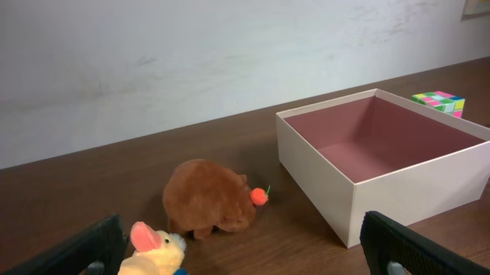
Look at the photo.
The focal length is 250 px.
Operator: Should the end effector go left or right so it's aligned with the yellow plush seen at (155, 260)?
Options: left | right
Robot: left
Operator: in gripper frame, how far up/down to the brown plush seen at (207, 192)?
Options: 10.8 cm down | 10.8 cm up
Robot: 10.8 cm down
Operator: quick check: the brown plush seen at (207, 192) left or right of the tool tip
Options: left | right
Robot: left
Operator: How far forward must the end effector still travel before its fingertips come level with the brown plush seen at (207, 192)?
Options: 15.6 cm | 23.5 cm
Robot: 15.6 cm
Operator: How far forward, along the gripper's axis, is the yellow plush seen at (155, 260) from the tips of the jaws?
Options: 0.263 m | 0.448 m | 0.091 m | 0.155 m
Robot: 0.091 m
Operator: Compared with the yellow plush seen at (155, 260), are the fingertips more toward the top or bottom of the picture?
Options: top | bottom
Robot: top
